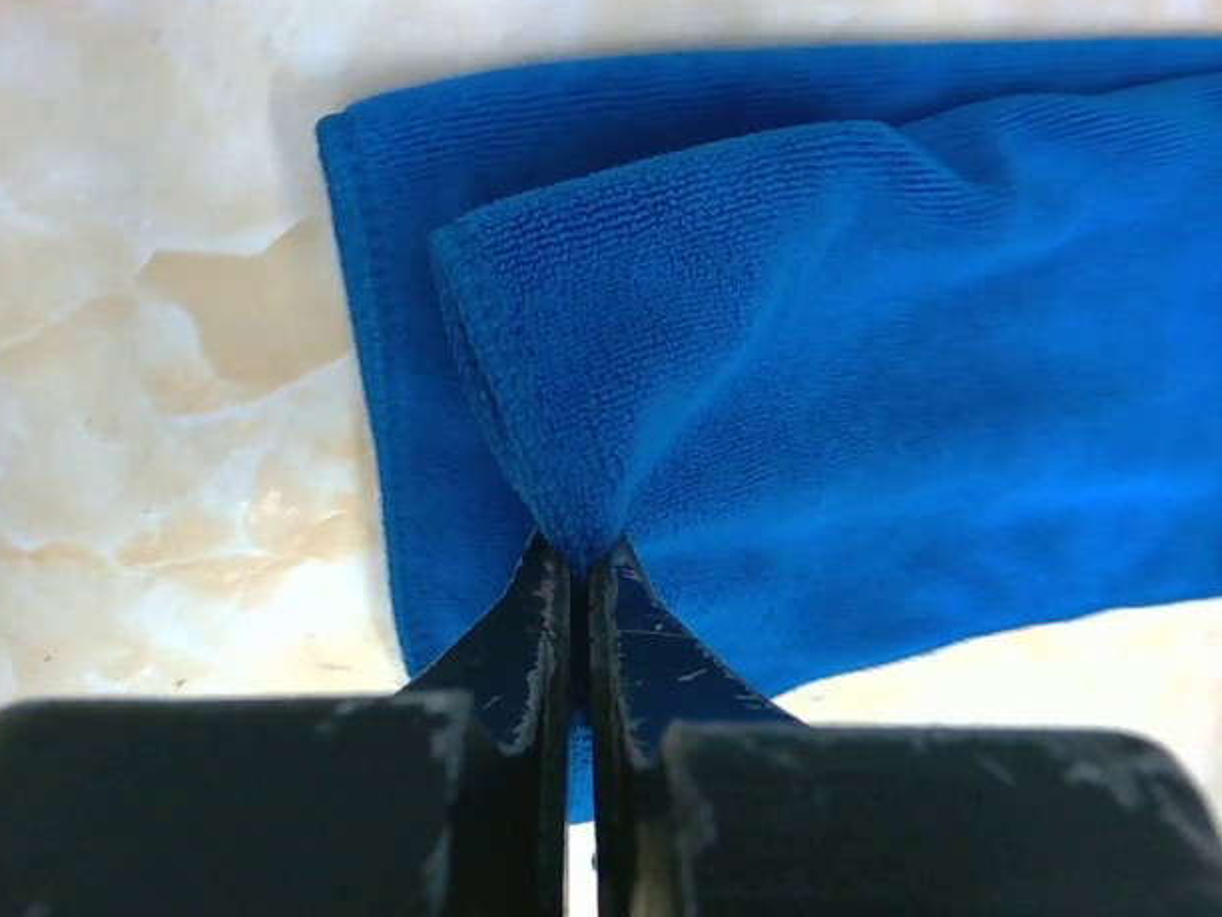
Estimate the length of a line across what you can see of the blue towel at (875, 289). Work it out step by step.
Real span ≈ 15.0 cm
Edges: (865, 47), (891, 659)
Apparent span = √((891 − 865)² + (659 − 47)²) = 613 px
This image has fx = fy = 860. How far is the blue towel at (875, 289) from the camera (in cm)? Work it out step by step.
Depth = focal length × real span / apparent span = 860 × 15.0 / 613 = 21.0 cm
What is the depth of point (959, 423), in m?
0.205
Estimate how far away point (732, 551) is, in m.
0.200
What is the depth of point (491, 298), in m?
0.140
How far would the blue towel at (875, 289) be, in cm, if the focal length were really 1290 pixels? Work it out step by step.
Depth = focal length × real span / apparent span = 1290 × 15.0 / 613 = 31.6 cm
